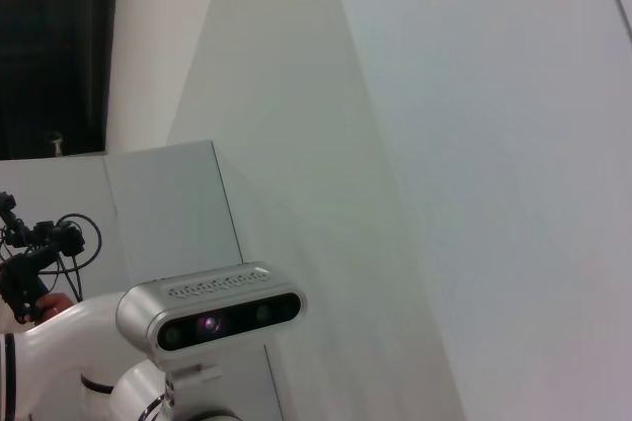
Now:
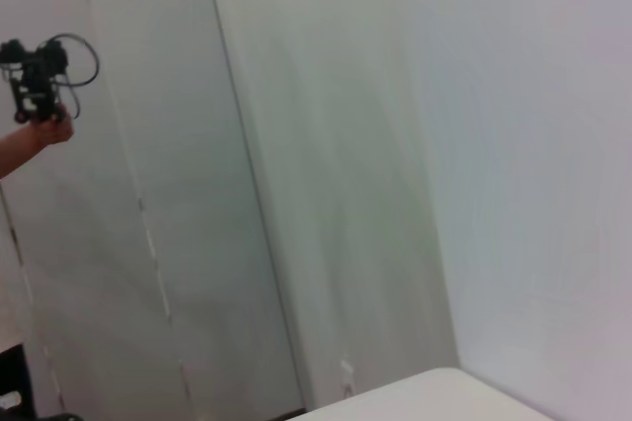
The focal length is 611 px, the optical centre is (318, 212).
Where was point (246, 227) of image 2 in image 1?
[266, 411]
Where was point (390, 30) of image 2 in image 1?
[394, 212]
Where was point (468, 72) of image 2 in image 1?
[465, 238]
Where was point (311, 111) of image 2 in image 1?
[327, 288]
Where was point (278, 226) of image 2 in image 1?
[298, 407]
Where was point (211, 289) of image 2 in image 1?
out of view
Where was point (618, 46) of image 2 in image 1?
[581, 207]
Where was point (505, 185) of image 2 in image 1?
[513, 333]
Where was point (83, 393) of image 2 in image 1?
out of view
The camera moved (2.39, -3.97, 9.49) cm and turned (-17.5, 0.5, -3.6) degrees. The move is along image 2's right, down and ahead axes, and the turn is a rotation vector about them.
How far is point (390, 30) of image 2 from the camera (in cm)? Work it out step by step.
Same point in image 1: (394, 212)
Lens distortion: small
Corrected for the turn = (394, 212) rotated by (17.5, -0.5, 3.6) degrees = (398, 25)
Parallax in x = 398 - 390 = 8 px, too small to triangulate
Estimated depth ~ 89.0 cm
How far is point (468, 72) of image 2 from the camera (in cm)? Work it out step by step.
Same point in image 1: (465, 238)
Lens distortion: small
Corrected for the turn = (465, 238) rotated by (17.5, -0.5, 3.6) degrees = (468, 57)
Parallax in y = 57 - 72 = -15 px
Pixels from centre = 57 - 212 = -155 px
Depth = (focal length * move down - pixels from centre * move ahead) / parallax = (611 * (-3.97) - (-155) * 9.49) / (-15) = (-2425.67 - (-1470.95)) / (-15) = -954.72 / (-15) = 63.6 cm
